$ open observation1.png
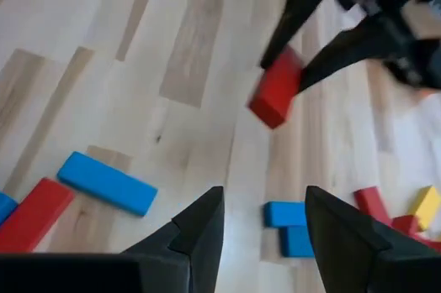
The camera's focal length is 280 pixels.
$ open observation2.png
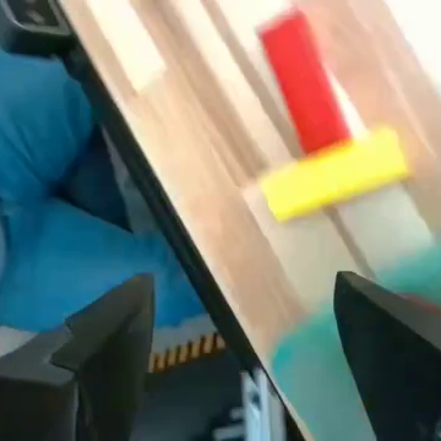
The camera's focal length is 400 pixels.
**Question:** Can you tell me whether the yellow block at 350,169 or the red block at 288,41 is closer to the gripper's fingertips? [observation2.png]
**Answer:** The yellow block.

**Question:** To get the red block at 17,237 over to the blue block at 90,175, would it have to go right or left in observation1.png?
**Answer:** Right.

